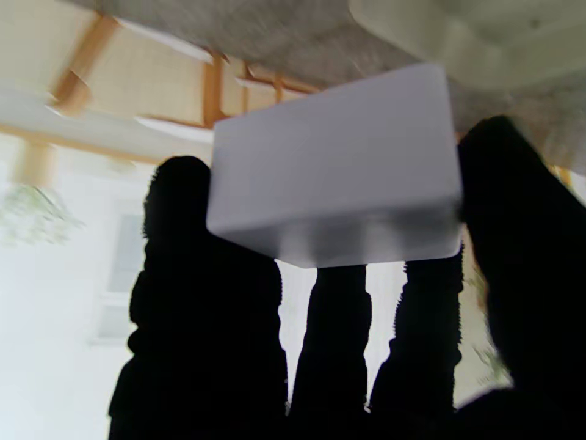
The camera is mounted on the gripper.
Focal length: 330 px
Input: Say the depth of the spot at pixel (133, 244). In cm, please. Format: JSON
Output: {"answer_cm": 40.4}
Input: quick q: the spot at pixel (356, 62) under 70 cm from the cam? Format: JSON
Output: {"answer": true}
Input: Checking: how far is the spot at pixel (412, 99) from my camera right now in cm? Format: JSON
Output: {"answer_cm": 7.2}
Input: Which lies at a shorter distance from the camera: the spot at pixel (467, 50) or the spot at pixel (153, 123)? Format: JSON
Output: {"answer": "spot at pixel (467, 50)"}
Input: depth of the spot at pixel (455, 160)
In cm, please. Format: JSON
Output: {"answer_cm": 6.6}
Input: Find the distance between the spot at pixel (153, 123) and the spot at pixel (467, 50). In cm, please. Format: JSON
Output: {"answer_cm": 37.9}
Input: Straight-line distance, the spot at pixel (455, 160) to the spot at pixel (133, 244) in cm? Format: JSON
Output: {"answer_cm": 40.4}
